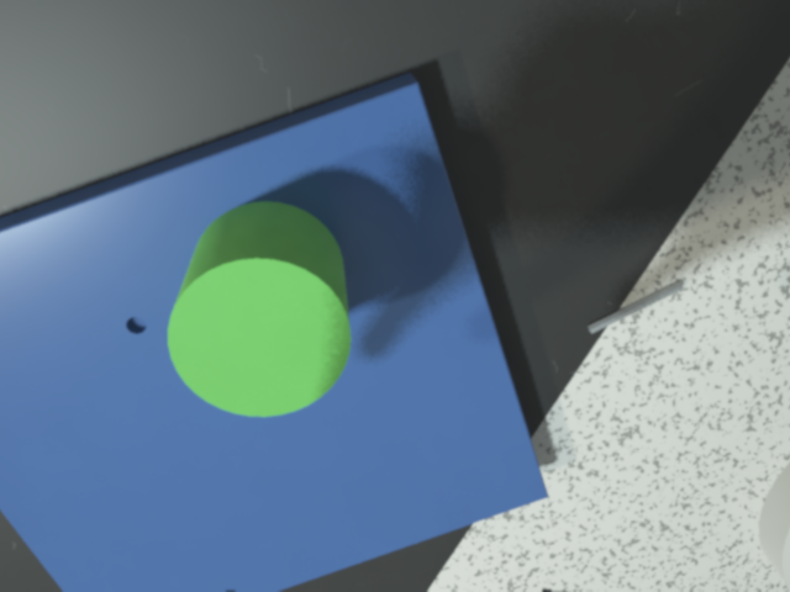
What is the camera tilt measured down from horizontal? Roughly 64°
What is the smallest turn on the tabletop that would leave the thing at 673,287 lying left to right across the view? Roughly 27°
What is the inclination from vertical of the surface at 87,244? Roughly 90°
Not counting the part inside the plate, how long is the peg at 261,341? Roughly 4cm
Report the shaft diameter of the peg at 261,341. Roughly 4cm
